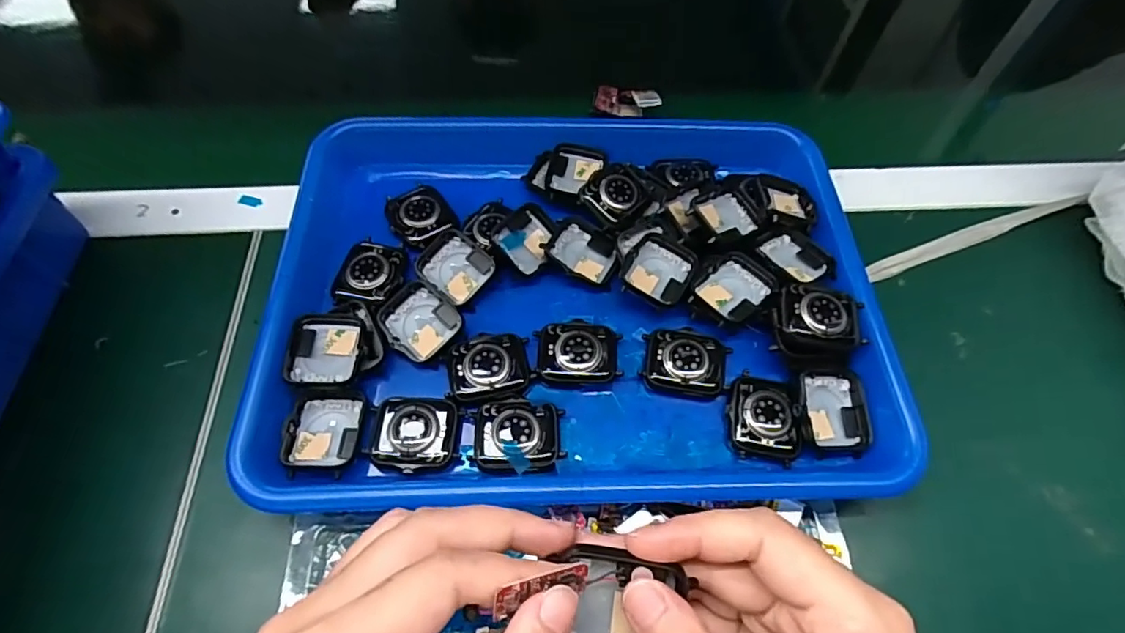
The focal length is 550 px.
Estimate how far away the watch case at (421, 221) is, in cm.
34.3
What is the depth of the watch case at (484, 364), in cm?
29.3
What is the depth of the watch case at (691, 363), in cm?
29.9
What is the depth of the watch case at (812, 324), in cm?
29.4
